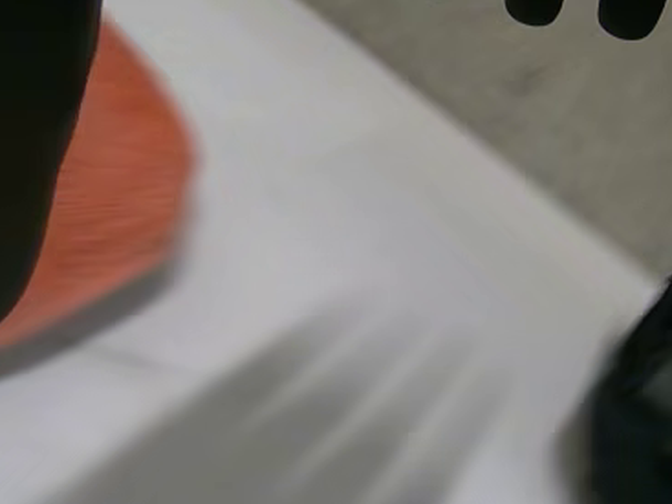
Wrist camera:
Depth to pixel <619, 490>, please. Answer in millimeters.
269 millimeters
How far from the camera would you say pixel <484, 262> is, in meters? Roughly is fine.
0.48 meters
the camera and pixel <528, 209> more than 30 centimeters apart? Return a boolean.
true
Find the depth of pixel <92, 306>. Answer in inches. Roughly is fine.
10 inches
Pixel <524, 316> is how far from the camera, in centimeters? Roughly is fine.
45 centimeters
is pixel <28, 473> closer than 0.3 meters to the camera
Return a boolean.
true
